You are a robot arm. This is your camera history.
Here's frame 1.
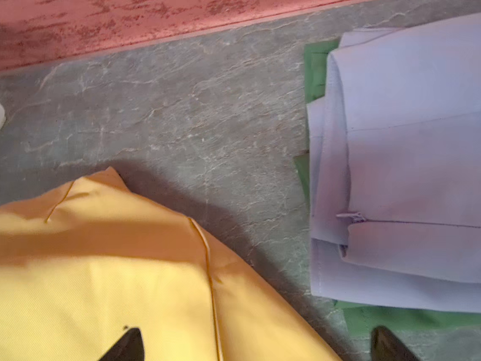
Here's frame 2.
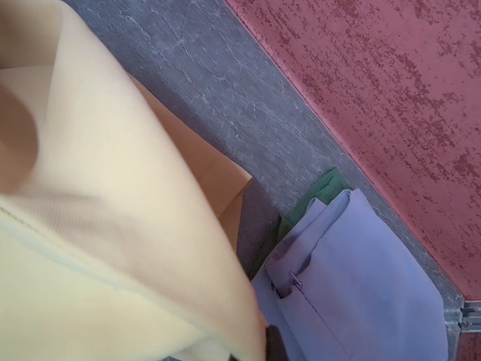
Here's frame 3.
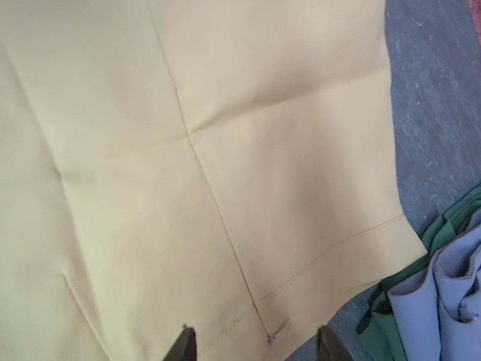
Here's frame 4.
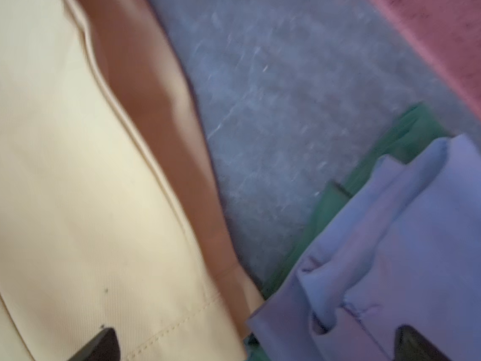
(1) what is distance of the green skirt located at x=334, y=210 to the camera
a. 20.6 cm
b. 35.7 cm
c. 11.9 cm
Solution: a
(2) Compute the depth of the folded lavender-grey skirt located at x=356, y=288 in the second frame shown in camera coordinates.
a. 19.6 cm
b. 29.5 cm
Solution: b
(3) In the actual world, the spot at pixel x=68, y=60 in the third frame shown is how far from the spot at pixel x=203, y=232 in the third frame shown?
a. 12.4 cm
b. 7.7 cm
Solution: a
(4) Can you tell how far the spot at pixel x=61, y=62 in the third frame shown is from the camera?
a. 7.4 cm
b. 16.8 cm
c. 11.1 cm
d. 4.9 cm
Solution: b
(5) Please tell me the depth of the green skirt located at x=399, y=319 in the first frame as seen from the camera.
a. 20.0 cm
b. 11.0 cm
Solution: a
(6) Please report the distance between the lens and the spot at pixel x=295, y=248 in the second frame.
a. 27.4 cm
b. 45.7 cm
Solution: a
